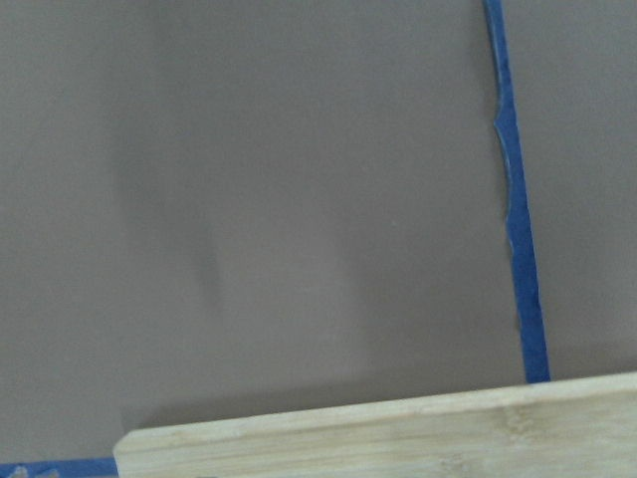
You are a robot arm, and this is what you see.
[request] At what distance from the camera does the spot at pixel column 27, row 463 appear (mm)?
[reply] Approx. 249mm
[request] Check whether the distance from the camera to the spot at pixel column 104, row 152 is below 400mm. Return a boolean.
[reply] True
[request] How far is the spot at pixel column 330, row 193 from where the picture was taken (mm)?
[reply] Approx. 212mm
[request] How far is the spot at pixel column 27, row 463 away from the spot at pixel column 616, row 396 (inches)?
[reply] Approx. 11.4in
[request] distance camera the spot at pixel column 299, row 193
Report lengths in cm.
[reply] Approx. 21.5cm
